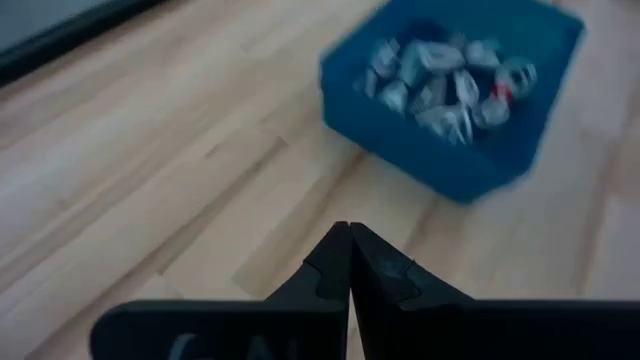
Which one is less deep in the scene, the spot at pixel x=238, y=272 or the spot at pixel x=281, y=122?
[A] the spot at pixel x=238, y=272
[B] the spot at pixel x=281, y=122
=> A
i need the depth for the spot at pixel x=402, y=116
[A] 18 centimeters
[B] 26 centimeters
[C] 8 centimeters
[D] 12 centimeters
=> B
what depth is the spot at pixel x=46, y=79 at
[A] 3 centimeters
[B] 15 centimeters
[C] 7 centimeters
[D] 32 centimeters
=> D
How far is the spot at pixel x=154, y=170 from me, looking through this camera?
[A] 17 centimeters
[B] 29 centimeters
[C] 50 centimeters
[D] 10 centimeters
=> B
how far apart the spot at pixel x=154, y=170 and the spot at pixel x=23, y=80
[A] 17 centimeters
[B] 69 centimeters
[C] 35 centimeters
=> A
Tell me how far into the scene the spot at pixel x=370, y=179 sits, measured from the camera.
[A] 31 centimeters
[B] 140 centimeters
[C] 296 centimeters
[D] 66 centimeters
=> A
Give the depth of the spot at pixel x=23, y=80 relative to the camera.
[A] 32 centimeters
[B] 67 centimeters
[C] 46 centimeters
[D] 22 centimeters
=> A
